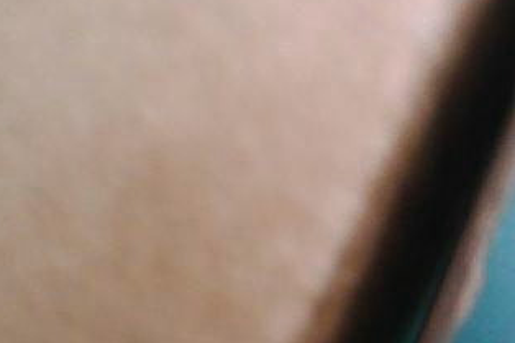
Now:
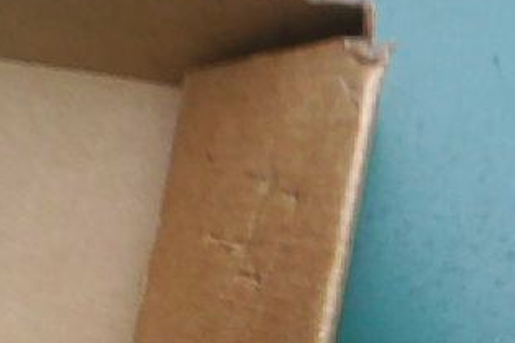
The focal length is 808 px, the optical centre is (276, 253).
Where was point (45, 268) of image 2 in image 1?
out of view
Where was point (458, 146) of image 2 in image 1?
out of view
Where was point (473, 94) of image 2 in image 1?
out of view
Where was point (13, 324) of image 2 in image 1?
out of view
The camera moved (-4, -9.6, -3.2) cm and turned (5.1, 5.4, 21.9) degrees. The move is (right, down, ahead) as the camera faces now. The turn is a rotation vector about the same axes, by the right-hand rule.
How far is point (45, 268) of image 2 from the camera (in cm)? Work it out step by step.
Same point in image 1: out of view, so can't triangulate
Depth by eye ≈ 28.4 cm
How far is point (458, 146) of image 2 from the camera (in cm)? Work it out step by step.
Same point in image 1: out of view, so can't triangulate
Depth by eye ≈ 27.8 cm
